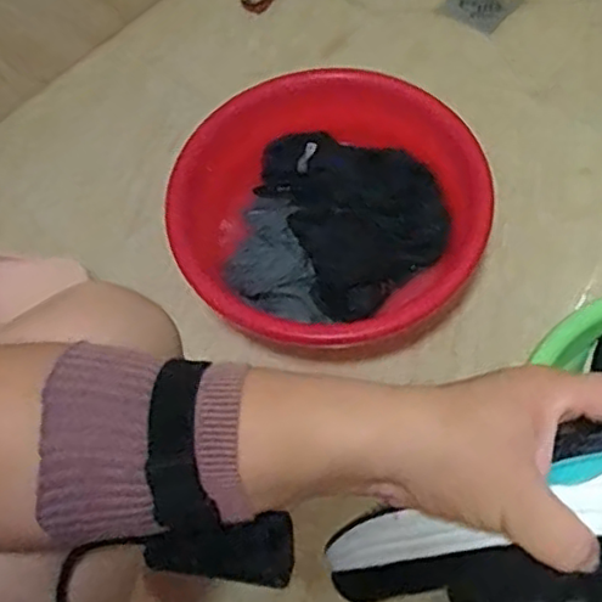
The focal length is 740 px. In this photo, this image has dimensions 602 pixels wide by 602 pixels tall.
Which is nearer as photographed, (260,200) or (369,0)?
(260,200)

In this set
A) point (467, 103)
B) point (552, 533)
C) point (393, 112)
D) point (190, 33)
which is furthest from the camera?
point (190, 33)

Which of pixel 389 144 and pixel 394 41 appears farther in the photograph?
pixel 394 41

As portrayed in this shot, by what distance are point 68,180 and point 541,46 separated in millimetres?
723

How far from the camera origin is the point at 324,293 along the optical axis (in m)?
0.87

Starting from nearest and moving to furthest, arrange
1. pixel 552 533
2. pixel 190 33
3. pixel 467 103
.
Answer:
pixel 552 533 → pixel 467 103 → pixel 190 33

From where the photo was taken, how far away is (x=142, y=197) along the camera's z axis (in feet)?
3.41

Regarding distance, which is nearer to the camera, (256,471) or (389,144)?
(256,471)

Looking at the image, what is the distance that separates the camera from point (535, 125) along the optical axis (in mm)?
1028

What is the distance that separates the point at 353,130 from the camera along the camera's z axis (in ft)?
3.05

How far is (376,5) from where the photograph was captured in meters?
1.12

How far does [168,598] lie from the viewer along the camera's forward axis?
0.78 meters

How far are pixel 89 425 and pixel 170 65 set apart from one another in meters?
0.90

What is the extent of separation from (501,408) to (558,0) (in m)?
0.99

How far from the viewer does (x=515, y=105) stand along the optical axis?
1.04 m

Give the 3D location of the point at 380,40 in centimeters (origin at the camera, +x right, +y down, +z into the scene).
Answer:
(12.2, -40.4, 110.6)

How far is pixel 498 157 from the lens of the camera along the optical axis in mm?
1001

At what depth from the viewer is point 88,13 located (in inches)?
42.36

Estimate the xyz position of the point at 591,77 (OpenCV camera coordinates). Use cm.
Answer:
(42.9, -33.0, 104.5)

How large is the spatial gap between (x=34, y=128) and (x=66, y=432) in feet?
2.78

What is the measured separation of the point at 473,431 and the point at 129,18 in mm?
1008

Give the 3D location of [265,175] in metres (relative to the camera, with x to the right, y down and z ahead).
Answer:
(-0.045, -0.162, 0.945)

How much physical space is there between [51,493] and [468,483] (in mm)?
179
